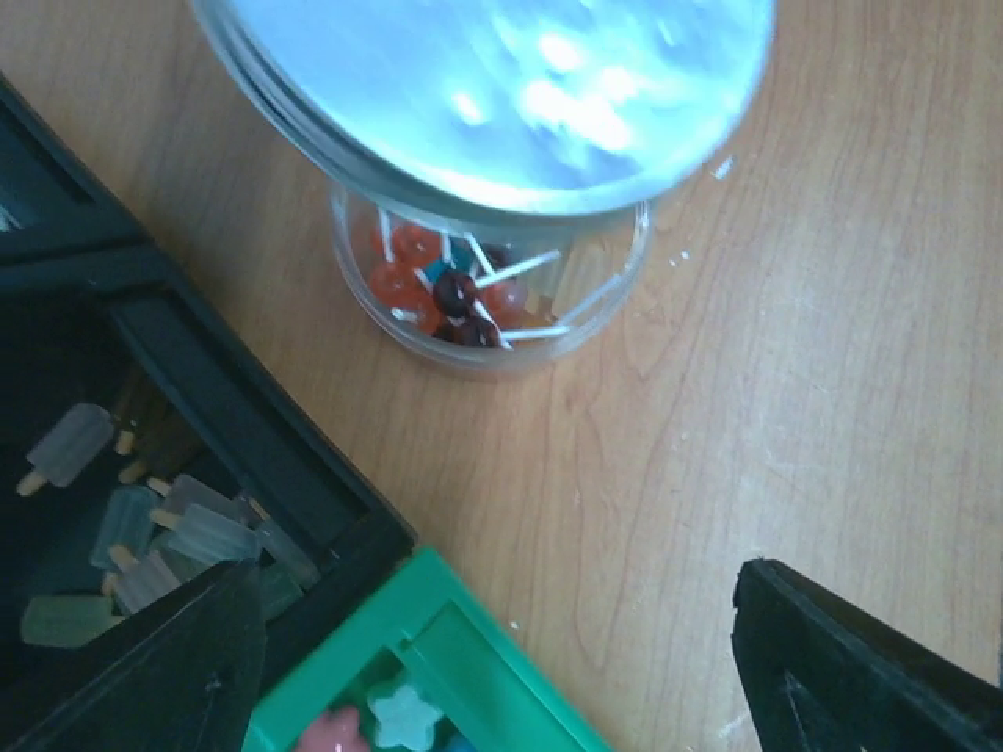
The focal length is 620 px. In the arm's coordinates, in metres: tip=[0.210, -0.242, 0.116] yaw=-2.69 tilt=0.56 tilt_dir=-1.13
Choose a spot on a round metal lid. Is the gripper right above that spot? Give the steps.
Round metal lid: pixel (552, 108)
Where the gripper would land: (498, 526)
Gap right in the image ≈ 0.008 m
Gap up in the image ≈ 0.069 m
Image right, in the arm's axes = (cos(yaw), sin(yaw)) = (cos(-2.69), sin(-2.69)) = (-0.900, -0.436)
Image up, in the arm's axes = (-sin(yaw), cos(yaw)) = (0.436, -0.900)
Move = gap right × image right + gap up × image up = 0.008 × (-0.900, -0.436) + 0.069 × (0.436, -0.900) = (0.023, -0.066) m
Goal = tip + move = (0.210, -0.242) + (0.023, -0.066) = (0.233, -0.308) m
Length of the move = √(0.023² + (-0.066)²) = 0.070 m
Lined up (within 0.02 m)? 0.070 ≥ 0.02, so no
